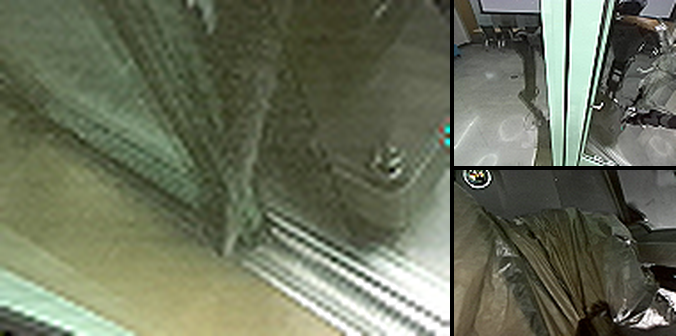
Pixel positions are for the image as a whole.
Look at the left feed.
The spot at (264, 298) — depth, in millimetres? about 1072mm
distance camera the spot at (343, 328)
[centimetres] about 98.7cm
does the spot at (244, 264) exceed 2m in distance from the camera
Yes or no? no
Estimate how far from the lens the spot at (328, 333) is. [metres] about 0.999m
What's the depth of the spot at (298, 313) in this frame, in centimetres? about 103.4cm
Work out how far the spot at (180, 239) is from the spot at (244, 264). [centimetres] about 18.6cm
